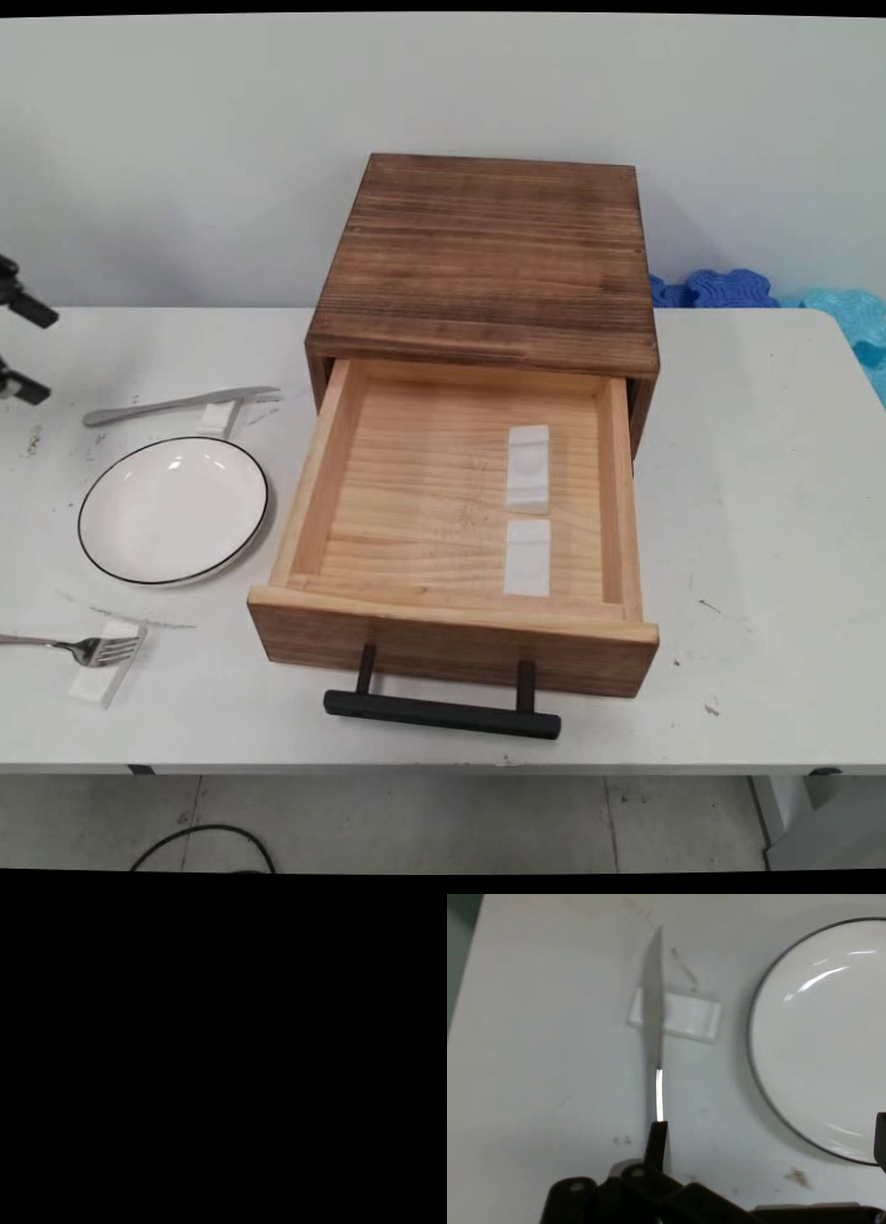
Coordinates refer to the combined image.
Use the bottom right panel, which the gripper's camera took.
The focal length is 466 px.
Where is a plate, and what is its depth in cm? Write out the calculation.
Position in the image: (849, 1038)
Endpoints: (844, 921), (844, 1158)
Apparent size = 1158 - 921 = 237 px
Actual size: about 17.4 cm
Distance from the camera = focal length * actual size / apparent size = 466 * 17.4 / 237 = 34.2 cm
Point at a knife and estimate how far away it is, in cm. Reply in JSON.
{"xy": [654, 1041], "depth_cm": 38.8}
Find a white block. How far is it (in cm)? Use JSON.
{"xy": [683, 1018], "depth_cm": 37.4}
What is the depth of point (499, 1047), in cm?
40.8
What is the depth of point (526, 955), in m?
0.425
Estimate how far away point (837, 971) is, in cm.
36.5
